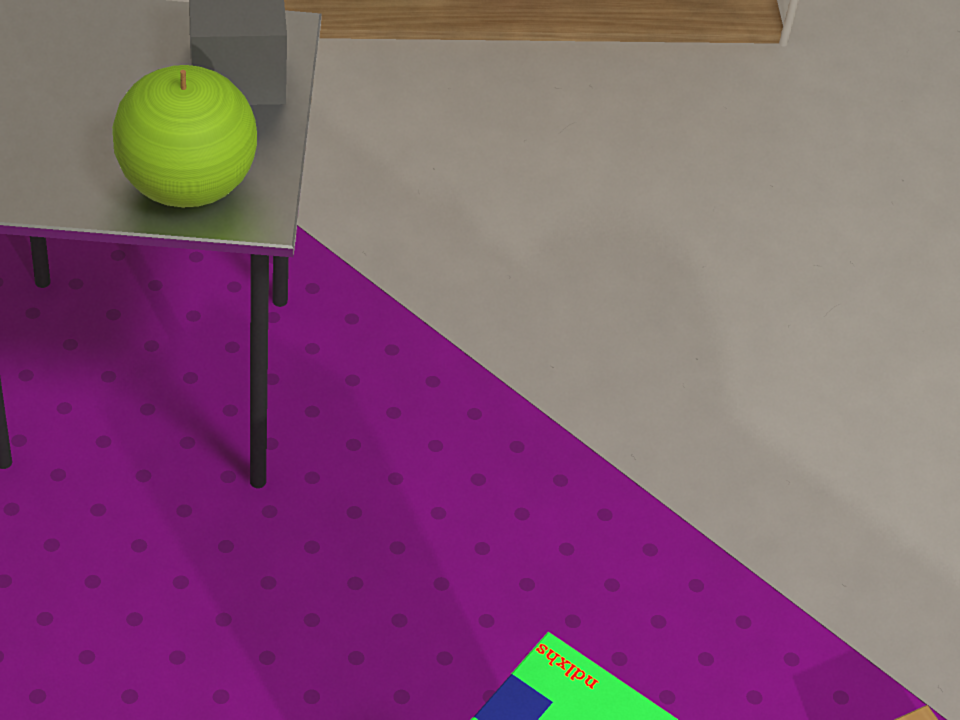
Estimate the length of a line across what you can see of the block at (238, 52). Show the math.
Actual span ≈ 4.5 cm
Edge pixels: (190, 52), (286, 52)
Span in the image = 286 − 190 = 96 px
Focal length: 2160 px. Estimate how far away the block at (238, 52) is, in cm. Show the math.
Distance = focal length × actual span / span in the image = 2160 × 4.5 / 96 = 101.2 cm
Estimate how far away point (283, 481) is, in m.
1.172
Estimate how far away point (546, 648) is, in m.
0.897
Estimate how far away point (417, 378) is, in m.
1.225
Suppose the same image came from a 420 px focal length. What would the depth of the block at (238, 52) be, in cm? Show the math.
Distance = focal length × actual span / span in the image = 420 × 4.5 / 96 = 19.7 cm
